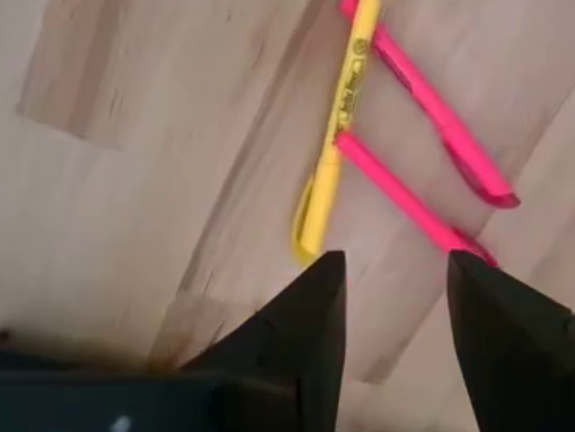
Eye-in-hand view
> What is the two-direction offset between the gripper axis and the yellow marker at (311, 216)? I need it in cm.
To line the gripper up with the yellow marker at (311, 216) in its own frame, it should move 3.2 cm left and 4.1 cm down.
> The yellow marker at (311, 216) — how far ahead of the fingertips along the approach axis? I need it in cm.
The forward offset of the yellow marker at (311, 216) from the gripper's fingertips along the tool axis is 13.1 cm.
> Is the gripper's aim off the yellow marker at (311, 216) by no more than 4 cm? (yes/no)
No
